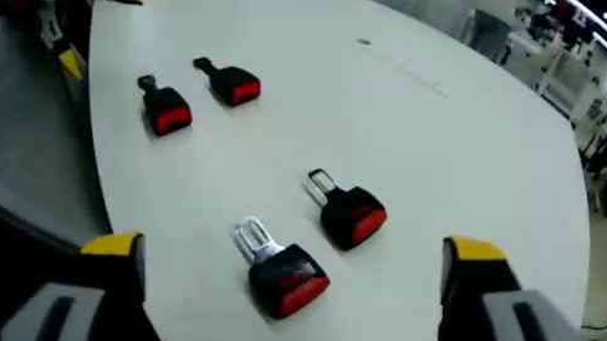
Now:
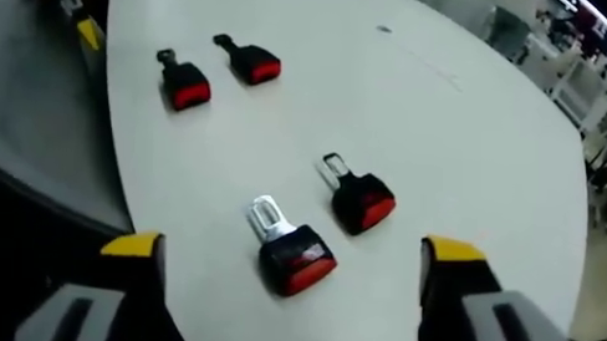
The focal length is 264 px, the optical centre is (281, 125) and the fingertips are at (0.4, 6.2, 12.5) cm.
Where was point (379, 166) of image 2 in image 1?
[367, 176]
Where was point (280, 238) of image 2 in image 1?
[269, 259]
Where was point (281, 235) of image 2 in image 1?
[270, 256]
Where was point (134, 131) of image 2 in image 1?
[117, 157]
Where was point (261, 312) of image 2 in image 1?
[254, 336]
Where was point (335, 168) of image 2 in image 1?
[321, 184]
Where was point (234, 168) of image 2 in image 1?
[218, 190]
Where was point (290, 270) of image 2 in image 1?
[282, 291]
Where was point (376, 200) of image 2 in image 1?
[366, 214]
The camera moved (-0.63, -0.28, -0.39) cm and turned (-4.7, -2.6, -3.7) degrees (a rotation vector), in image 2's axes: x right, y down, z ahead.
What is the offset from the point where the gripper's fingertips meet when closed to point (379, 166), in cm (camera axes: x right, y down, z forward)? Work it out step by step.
Match in image 1: (367, 176)
Lens distortion: small
Without the rotation = (367, 176) rotated by (4.7, 2.6, 3.7) degrees = (376, 160)
Disparity in y = 160 - 166 = -6 px, too small to triangulate
Estimated depth ~ 28.7 cm
Right of the camera ~ 11.4 cm
Down from the camera ~ 4.6 cm
From the fingertips = (right, down, depth) - fingertips = (11.4, 4.6, 28.7) - (0.4, 6.2, 12.5) = (11.0, -1.6, 16.2) cm
Between the fingers? no
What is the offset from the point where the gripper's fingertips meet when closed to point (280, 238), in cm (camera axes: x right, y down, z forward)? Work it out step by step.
Match in image 1: (269, 259)
Lens distortion: too large to triangulate
Estimated depth ~ 19.4 cm
Right of the camera ~ -0.1 cm
Down from the camera ~ 8.8 cm
From the fingertips = (right, down, depth) - fingertips = (-0.1, 8.8, 19.4) - (0.4, 6.2, 12.5) = (-0.5, 2.6, 6.9) cm
Between the fingers? no
